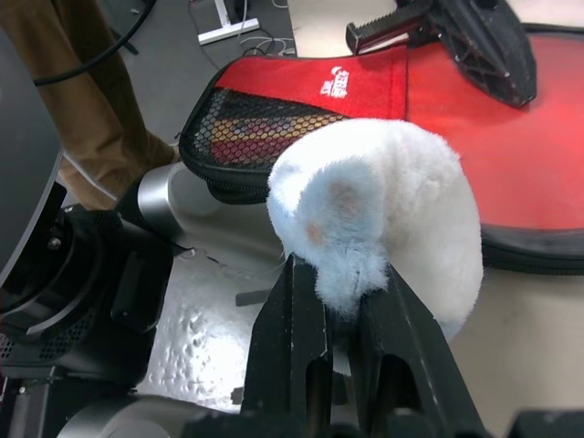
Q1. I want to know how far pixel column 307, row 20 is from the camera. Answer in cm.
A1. About 34.5 cm from the camera.

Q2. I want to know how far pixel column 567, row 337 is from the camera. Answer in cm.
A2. About 17.7 cm from the camera.

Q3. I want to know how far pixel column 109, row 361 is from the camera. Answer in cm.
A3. About 31.3 cm from the camera.

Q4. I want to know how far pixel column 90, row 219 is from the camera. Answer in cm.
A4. About 34.0 cm from the camera.

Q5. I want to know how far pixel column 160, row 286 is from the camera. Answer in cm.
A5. About 36.5 cm from the camera.

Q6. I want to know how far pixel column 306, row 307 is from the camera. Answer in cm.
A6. About 6.8 cm from the camera.

